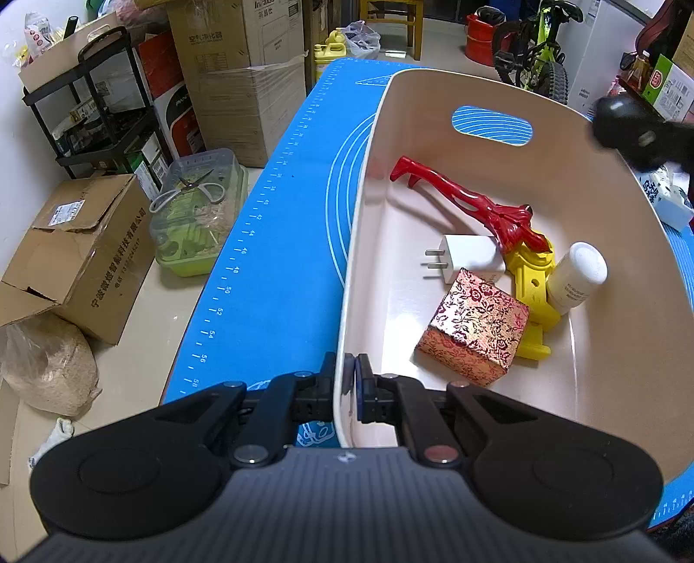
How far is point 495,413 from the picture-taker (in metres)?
0.074

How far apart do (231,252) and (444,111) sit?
0.747 ft

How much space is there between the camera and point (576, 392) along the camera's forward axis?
20.0 centimetres

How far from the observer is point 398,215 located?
28.6 cm

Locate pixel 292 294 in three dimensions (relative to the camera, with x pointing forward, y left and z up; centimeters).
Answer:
(24.8, 4.3, -0.9)

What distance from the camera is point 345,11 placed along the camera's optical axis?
1.381 metres

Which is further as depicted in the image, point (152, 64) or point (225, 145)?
point (225, 145)

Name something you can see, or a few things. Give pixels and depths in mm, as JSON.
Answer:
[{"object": "cream bin", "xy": [615, 346], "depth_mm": 175}, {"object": "blue mat", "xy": [282, 242], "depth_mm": 275}, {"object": "white charger plug", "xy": [470, 256], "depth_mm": 234}, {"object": "floral gift box", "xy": [475, 326], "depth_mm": 190}, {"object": "red figurine", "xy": [469, 203], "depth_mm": 250}, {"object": "small white bottle", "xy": [579, 275], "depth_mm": 187}]

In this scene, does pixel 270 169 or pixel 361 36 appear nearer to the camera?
pixel 270 169

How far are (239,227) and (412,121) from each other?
0.185 metres

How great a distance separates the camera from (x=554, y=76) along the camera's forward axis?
1.684ft

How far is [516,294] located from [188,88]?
3.304 ft

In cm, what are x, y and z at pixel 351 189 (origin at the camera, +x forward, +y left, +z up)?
(31.1, -0.3, 9.3)

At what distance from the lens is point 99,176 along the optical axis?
691 millimetres

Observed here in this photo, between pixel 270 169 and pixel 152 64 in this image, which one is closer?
pixel 270 169

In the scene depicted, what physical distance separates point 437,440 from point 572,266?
19.5cm

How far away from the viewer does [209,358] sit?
0.219 m

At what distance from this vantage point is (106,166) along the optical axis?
28.49 inches
